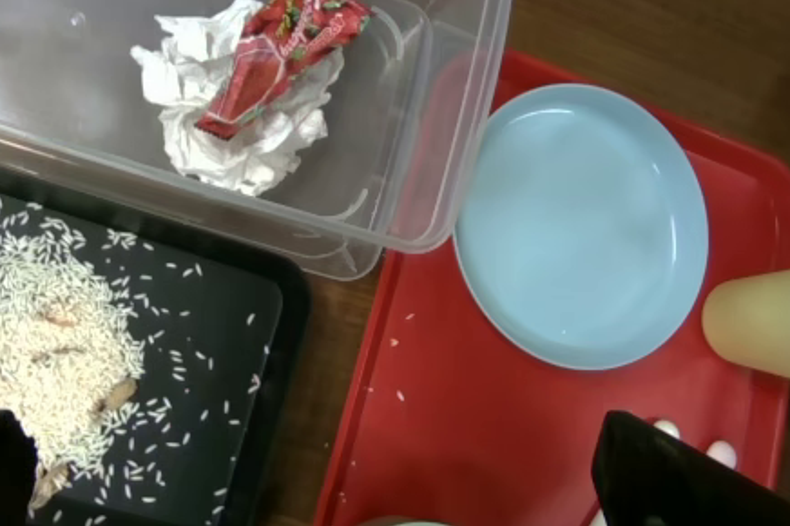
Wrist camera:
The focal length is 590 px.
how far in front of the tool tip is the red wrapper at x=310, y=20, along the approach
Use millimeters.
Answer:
294
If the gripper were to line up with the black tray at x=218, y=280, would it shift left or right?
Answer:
left
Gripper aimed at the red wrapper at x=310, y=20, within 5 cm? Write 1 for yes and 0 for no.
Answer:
1
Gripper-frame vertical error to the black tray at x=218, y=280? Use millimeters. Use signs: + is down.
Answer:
103
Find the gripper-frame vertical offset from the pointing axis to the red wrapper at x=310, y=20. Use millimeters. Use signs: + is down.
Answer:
-32
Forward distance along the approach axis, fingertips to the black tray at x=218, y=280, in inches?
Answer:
8.9
